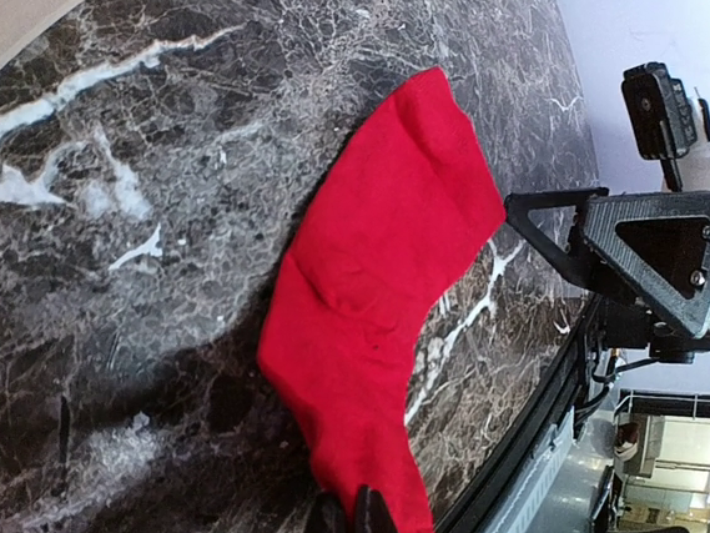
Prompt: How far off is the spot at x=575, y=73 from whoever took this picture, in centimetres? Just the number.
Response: 50.1

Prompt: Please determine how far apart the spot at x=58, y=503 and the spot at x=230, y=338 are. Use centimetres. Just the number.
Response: 6.8

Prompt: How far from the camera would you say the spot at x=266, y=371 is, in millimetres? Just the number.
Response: 121

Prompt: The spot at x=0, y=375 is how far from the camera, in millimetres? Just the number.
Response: 72

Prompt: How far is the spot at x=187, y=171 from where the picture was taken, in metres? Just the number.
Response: 0.111

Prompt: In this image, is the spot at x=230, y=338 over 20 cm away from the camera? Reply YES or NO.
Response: NO.

